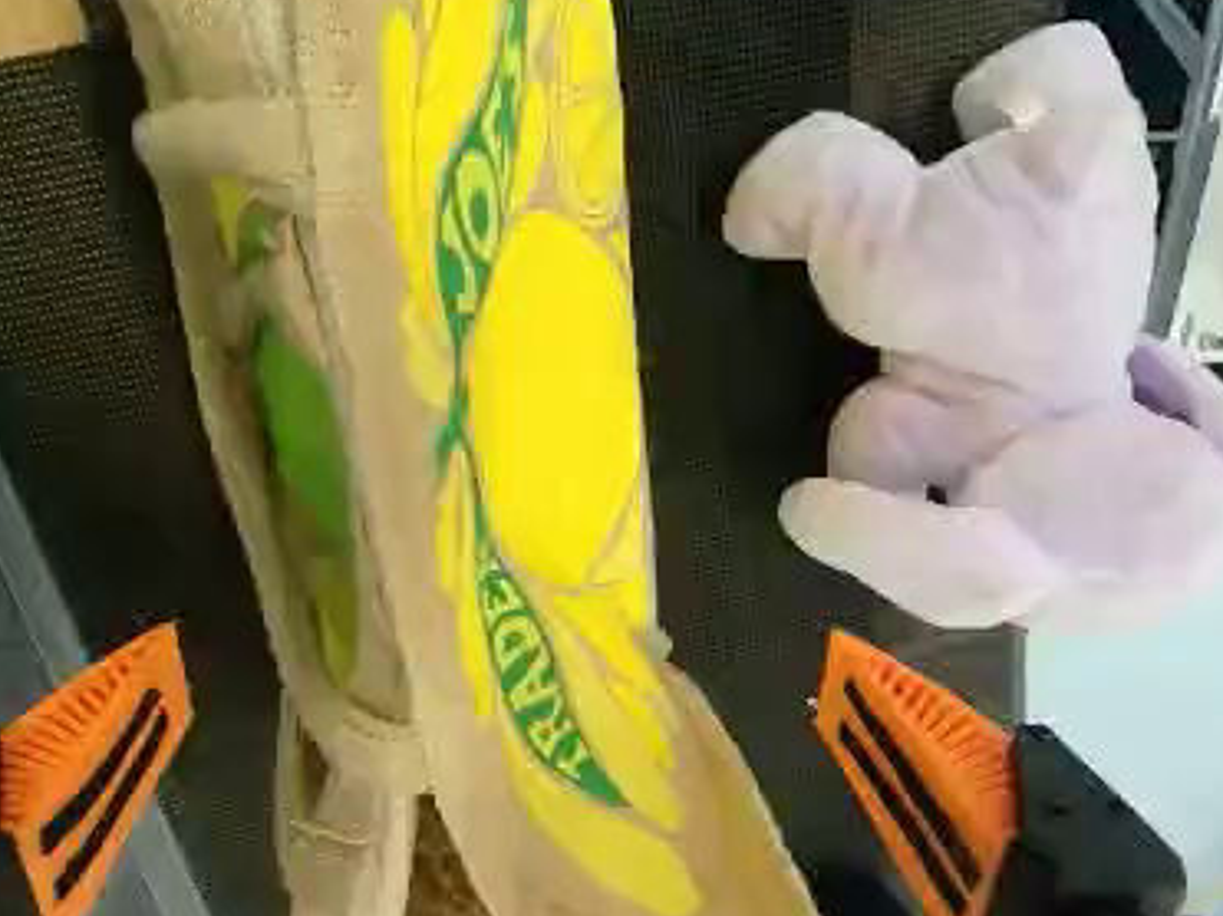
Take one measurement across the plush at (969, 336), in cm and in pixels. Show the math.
Physical size ≈ 24.2 cm
Endpoints: (898, 146), (1077, 625)
Size in pixels = √((1077 - 898)² + (625 - 146)²) = 511 px
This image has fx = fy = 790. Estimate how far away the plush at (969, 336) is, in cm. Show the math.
Distance from the camera = focal length · physical size / size in pixels = 790 · 24.2 / 511 = 37.4 cm
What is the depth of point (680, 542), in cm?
52.1
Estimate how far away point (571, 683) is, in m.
0.30
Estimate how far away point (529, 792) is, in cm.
24.9
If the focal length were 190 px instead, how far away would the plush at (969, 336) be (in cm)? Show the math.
Distance from the camera = focal length · physical size / size in pixels = 190 · 24.2 / 511 = 9.0 cm
